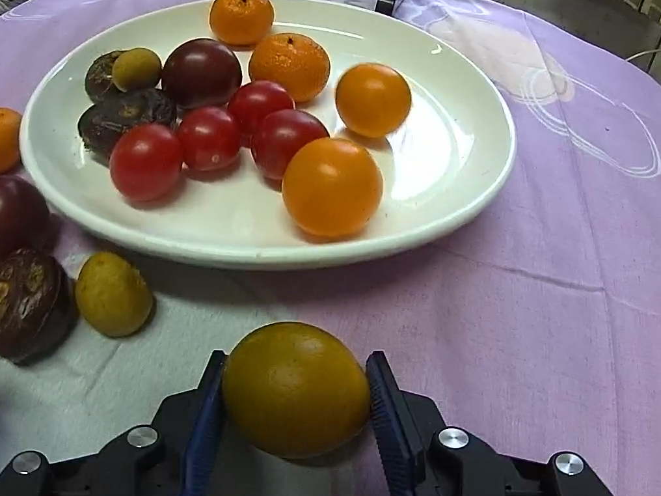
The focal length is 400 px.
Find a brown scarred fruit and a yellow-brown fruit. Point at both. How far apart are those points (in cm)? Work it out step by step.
Brown scarred fruit: at (28, 304), depth: about 11.1 cm
Yellow-brown fruit: at (296, 390), depth: about 9.3 cm
Gap in the image plane: about 9.1 cm
Depth gap = 11.1 - 9.3 = 1.8 cm
Distance = sqrt(gap in the image plane^2 + depth gap^2) = sqrt(9.1^2 + 1.8^2) = 9.3 cm
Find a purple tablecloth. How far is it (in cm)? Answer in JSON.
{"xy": [591, 273], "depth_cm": 16.4}
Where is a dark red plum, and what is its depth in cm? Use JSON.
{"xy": [8, 219], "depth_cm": 12.5}
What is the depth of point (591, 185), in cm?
20.5
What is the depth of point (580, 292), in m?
0.157
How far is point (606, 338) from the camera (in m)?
0.141
